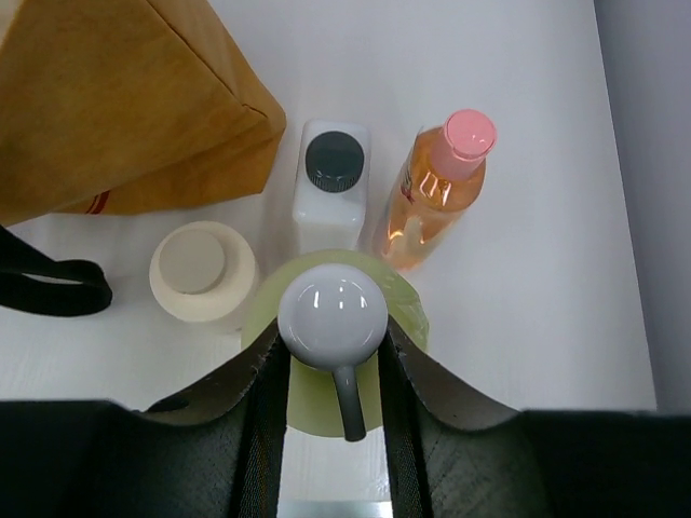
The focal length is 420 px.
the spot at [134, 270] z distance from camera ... 15.8 in
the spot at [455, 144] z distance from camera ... 9.1 in
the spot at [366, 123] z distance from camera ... 18.1 in
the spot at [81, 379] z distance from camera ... 14.7 in
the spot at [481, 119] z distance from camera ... 9.3 in
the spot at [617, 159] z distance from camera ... 18.7 in
